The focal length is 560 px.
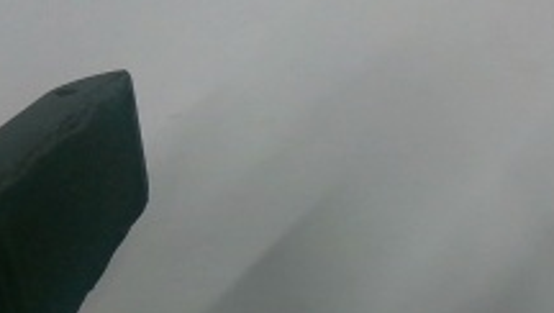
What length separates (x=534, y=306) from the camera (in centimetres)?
12.1

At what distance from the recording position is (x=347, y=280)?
12.9 centimetres

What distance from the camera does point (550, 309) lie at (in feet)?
0.394

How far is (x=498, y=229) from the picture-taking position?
129 mm

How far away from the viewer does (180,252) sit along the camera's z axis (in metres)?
0.137

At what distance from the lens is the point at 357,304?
0.126 metres
